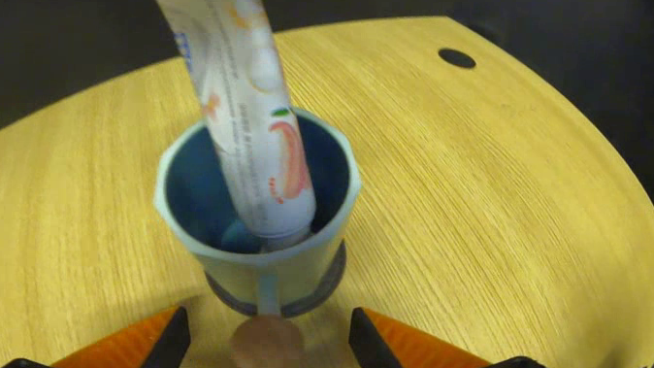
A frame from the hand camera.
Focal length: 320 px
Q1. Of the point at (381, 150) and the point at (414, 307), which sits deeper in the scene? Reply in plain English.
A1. The point at (381, 150), I'd say.

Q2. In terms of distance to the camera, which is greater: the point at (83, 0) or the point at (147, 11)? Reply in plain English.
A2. The farther one is the point at (147, 11).

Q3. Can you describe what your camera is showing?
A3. A white tube with colourful printing stands cap-down in a cup on a light wooden table, with your orange and black gripper fingers at the bottom edge.

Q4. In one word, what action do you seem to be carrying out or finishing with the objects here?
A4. Placing

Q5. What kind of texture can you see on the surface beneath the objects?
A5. Fine wood grain lines

